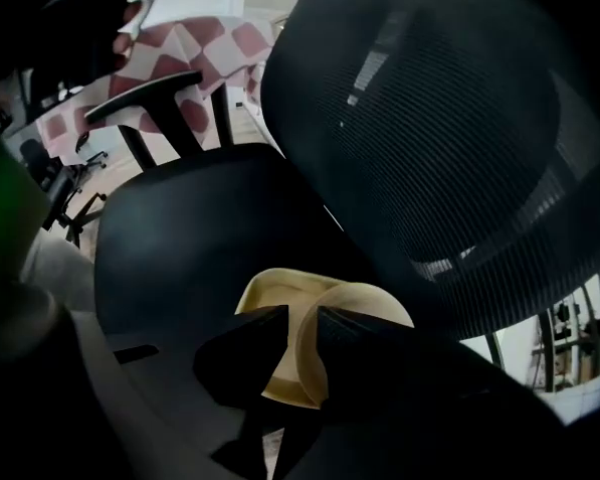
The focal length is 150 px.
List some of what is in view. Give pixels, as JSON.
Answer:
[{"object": "dish", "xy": [286, 295]}]

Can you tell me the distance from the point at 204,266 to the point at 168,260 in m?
0.064

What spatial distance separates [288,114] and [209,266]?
27.8cm

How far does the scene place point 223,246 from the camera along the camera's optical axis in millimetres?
222

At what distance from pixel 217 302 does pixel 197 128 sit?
0.400 metres

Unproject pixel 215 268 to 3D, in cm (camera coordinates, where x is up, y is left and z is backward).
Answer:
(-4.2, 12.5, -20.9)

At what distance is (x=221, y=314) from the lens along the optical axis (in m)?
0.190

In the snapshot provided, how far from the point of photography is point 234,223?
23.7 cm

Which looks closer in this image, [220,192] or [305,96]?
[305,96]

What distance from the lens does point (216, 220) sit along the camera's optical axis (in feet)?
0.762

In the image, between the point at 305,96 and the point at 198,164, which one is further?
the point at 198,164

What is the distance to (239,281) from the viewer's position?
211mm

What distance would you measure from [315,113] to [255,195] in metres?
0.165

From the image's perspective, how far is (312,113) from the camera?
0.575ft

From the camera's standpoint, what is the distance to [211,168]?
265 millimetres

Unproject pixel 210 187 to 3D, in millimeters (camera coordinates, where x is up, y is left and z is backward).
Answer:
(95, 165, -249)

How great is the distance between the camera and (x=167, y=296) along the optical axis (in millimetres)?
179

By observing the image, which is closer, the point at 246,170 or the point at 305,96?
the point at 305,96
